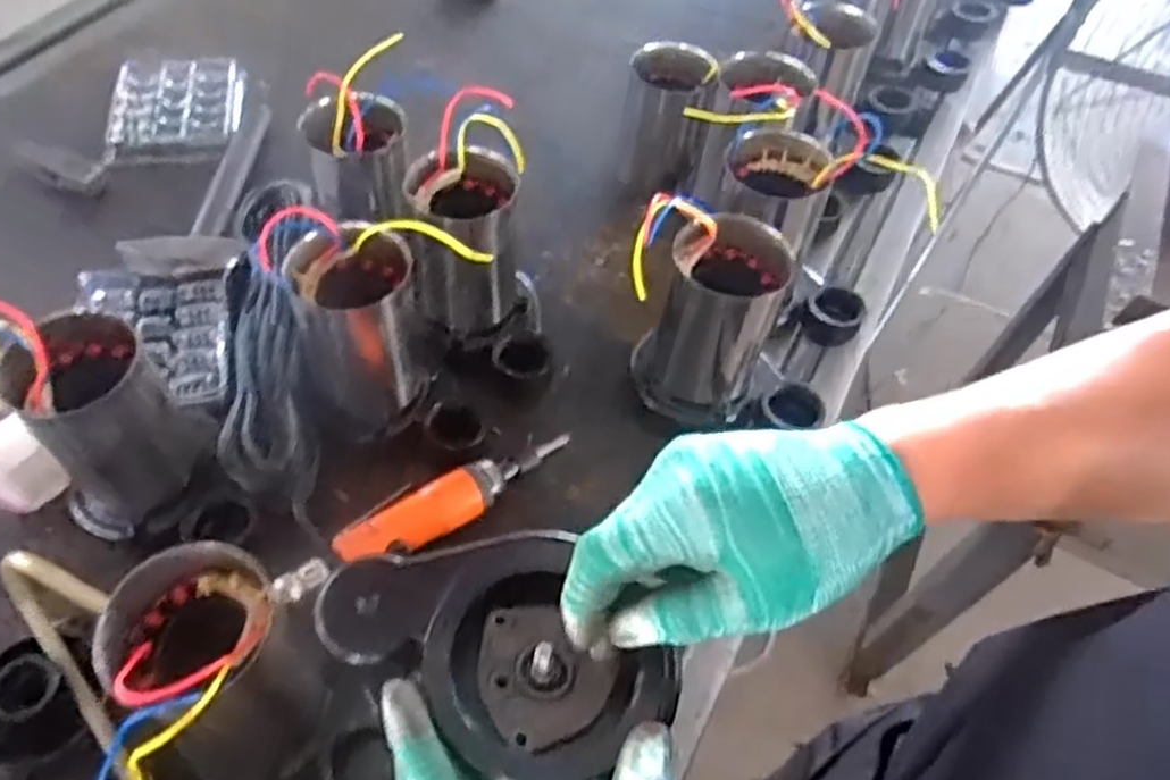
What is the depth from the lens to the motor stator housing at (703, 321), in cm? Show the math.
Edges: (751, 216), (670, 420)
Real span across the line of sight ≈ 18.7 cm
Apparent span = √((751 - 670)² + (420 - 216)²) = 219 px
Focal length ≈ 830 px
Distance from the camera = focal length × real span / apparent span = 830 × 18.7 / 219 = 70.9 cm
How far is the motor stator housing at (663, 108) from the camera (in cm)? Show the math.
Edges: (668, 40), (644, 199)
Real span across the line of sight ≈ 17.8 cm
Apparent span = √((668 - 644)² + (199 - 40)²) = 161 px
Distance from the camera = focal length × real span / apparent span = 830 × 17.8 / 161 = 91.8 cm
